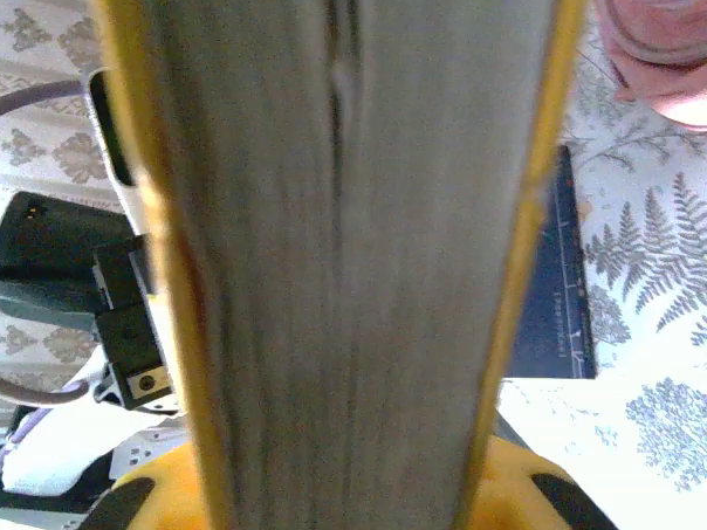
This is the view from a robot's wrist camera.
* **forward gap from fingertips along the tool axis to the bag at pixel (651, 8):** 19.5cm.
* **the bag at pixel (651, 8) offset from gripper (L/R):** Right 16.5cm.
